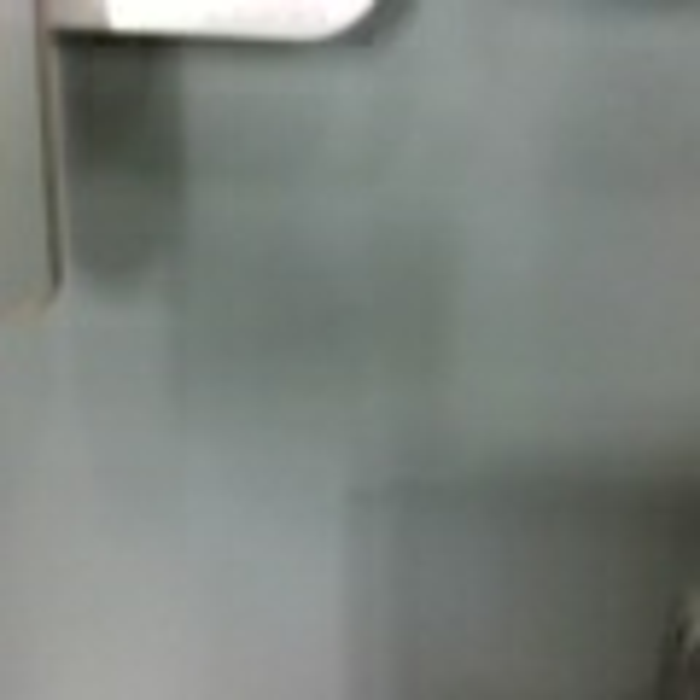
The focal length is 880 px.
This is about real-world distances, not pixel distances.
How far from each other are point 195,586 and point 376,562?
0.171 feet

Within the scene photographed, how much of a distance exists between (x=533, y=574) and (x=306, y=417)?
0.259 ft

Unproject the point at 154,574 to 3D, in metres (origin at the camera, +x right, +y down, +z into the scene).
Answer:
(-0.064, 0.056, 0.253)

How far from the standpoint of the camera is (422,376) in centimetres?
23.4

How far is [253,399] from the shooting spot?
23.7 centimetres

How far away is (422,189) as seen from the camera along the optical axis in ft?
0.710

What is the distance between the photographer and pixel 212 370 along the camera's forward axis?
23.4cm

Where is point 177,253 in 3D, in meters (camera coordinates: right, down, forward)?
(-0.051, -0.031, 0.223)

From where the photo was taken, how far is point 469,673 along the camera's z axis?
0.261 metres

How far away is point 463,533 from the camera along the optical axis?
24.7 centimetres

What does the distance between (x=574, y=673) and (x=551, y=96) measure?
0.530 ft

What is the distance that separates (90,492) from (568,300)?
14.0 centimetres

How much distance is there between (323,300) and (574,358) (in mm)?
67

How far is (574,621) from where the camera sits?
0.837 ft

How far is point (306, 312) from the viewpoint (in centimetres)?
22.9

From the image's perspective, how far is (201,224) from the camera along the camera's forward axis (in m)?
0.221

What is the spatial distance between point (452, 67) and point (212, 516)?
134 millimetres

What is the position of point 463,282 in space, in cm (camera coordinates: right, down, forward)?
(2.2, -2.4, 22.5)
